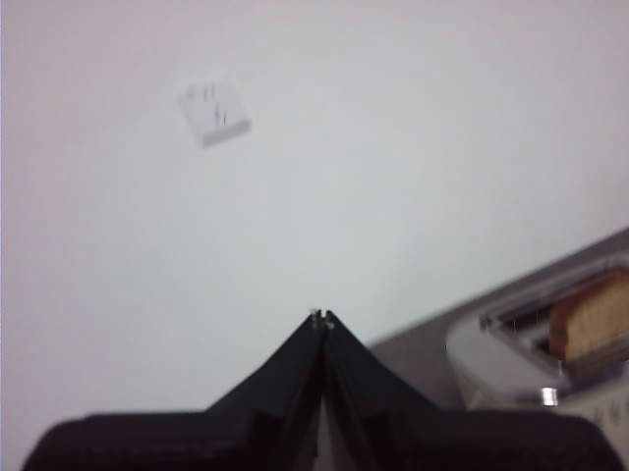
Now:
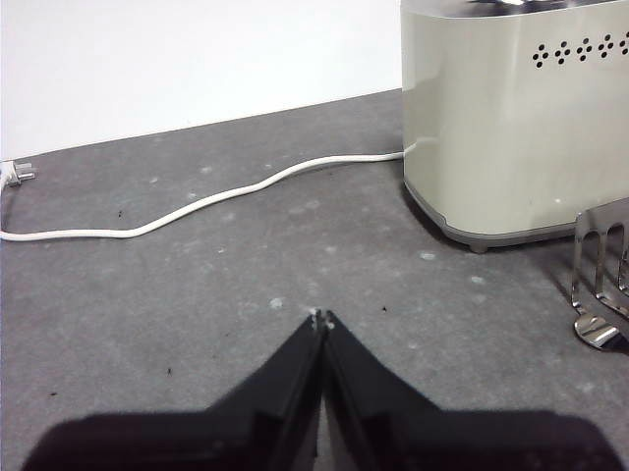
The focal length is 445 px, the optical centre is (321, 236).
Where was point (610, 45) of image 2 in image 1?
out of view
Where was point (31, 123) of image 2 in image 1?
hidden
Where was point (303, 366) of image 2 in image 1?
on the gripper
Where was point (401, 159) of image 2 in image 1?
hidden
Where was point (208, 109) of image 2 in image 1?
hidden
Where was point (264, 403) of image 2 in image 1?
on the gripper
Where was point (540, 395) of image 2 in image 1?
out of view
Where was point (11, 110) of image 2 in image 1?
hidden
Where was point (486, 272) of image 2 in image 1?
out of view
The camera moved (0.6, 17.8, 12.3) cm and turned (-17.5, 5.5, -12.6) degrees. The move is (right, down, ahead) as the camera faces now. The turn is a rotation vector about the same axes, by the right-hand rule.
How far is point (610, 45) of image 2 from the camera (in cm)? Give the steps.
Match in image 1: out of view, so can't triangulate
Depth by eye ≈ 25.8 cm
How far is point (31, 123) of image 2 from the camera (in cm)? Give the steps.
Match in image 1: hidden, so can't triangulate
Depth by eye ≈ 67.3 cm
